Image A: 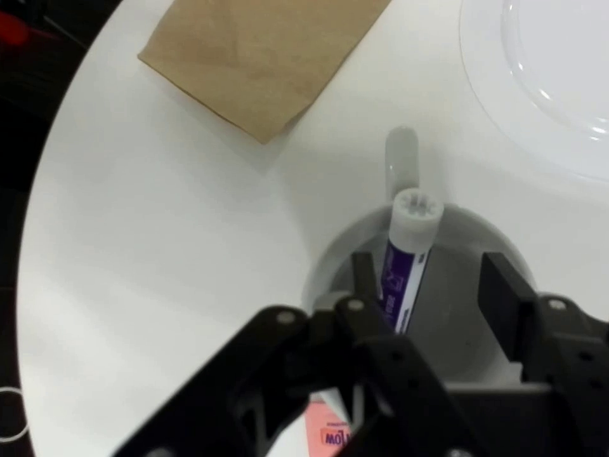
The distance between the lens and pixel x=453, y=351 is 23.1 centimeters.
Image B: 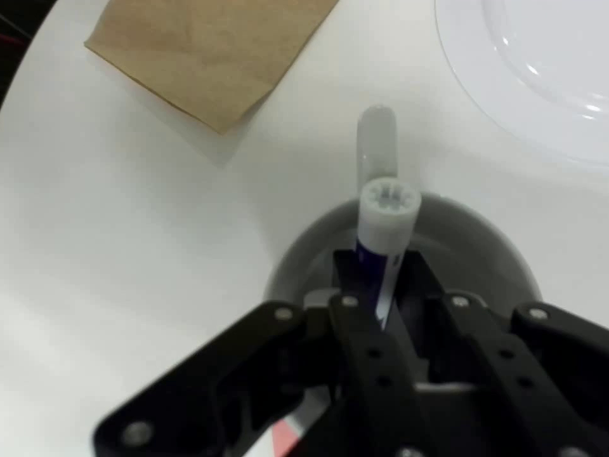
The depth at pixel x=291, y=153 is 26.1 centimeters.
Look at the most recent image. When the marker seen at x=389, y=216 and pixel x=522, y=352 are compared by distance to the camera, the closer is pixel x=522, y=352.
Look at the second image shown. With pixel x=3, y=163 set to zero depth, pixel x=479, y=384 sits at -16.9 centimeters.
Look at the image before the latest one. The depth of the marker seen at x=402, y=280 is 17.8 centimeters.
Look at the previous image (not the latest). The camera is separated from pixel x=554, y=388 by 8.8 centimeters.
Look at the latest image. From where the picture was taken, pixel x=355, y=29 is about 26.9 centimeters away.
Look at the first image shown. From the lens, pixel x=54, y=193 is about 30.1 centimeters away.
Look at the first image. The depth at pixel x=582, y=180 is 27.0 centimeters.
